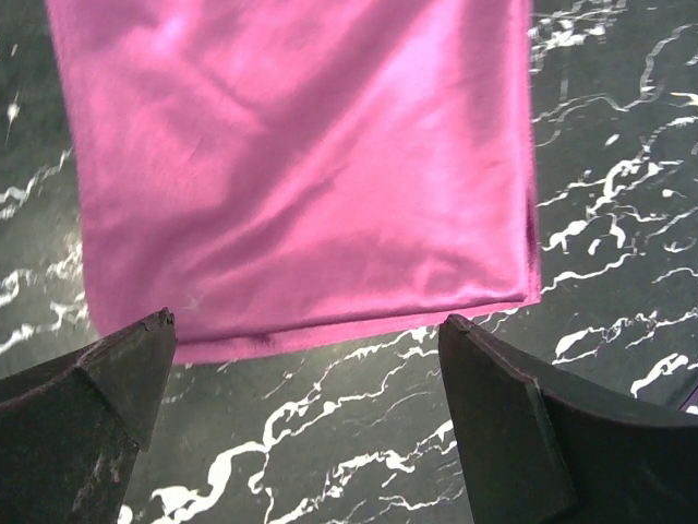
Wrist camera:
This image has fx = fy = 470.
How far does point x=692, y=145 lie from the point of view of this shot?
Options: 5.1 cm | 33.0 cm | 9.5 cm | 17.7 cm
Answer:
33.0 cm
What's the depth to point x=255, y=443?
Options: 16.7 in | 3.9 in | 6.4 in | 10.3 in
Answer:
10.3 in
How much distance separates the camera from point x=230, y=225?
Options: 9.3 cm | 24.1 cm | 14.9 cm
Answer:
24.1 cm
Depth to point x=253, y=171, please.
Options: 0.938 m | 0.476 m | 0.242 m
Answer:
0.242 m
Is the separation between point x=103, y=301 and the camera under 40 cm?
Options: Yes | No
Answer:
Yes
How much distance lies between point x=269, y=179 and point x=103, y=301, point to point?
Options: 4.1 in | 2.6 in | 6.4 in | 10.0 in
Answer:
4.1 in
